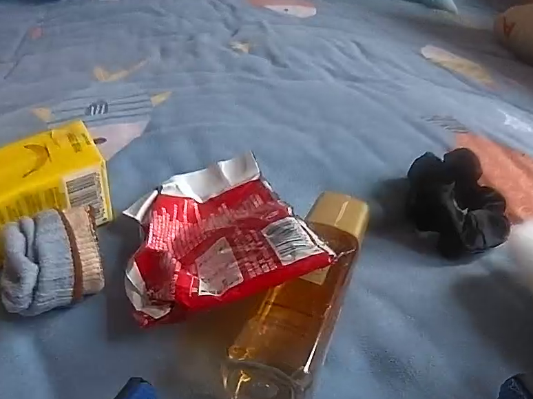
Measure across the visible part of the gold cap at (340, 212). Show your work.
Actual size ≈ 2.7 cm
Edges: (315, 203), (367, 223)
Apparent size = sqrt((367 - 315)^2 + (223 - 203)^2) = 56 px
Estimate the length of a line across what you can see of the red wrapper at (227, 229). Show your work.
Actual size ≈ 7.8 cm
Edges: (127, 266), (290, 207)
Apparent size = sqrt((290 - 127)^2 + (266 - 207)^2) = 173 px
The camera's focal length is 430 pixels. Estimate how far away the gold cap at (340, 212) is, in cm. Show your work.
Depth = focal length * actual size / apparent size = 430 * 2.7 / 56 = 20.7 cm
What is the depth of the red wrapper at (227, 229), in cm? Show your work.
Depth = focal length * actual size / apparent size = 430 * 7.8 / 173 = 19.4 cm
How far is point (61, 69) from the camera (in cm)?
36.8
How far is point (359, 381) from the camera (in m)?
0.16
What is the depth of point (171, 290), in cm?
14.9
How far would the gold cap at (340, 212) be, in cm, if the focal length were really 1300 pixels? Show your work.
Depth = focal length * actual size / apparent size = 1300 * 2.7 / 56 = 62.7 cm
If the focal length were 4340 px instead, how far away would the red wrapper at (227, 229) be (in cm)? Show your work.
Depth = focal length * actual size / apparent size = 4340 * 7.8 / 173 = 195.7 cm
